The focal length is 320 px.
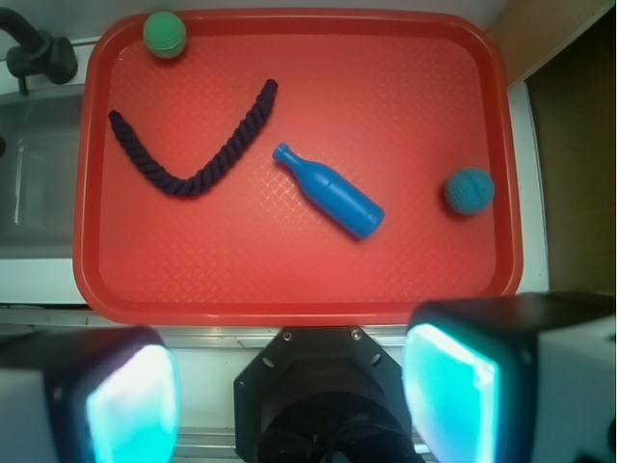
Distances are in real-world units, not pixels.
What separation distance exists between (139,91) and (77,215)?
0.134 m

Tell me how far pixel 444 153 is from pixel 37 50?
0.401 m

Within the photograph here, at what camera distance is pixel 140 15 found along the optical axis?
0.299 m

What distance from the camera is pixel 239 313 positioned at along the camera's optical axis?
0.277 meters

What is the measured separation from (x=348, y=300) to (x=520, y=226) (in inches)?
6.89

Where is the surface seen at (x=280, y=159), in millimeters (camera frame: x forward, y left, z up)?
(287, 12, 69)

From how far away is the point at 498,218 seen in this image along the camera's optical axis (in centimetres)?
29.3

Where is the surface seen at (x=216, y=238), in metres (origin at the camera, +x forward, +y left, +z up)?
(0.293, 0.070, -0.002)

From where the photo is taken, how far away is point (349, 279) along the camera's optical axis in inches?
11.46

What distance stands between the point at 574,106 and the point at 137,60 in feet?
1.359

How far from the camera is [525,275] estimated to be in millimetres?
295

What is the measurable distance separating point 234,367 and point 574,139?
14.37 inches

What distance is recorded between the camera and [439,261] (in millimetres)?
293

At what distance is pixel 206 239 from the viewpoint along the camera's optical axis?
292 millimetres

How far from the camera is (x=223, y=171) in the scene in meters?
0.293

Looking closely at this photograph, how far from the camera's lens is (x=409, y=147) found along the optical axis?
0.995 ft

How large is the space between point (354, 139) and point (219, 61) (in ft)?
0.508

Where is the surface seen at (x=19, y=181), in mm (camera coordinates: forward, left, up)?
(295, 273, 54)
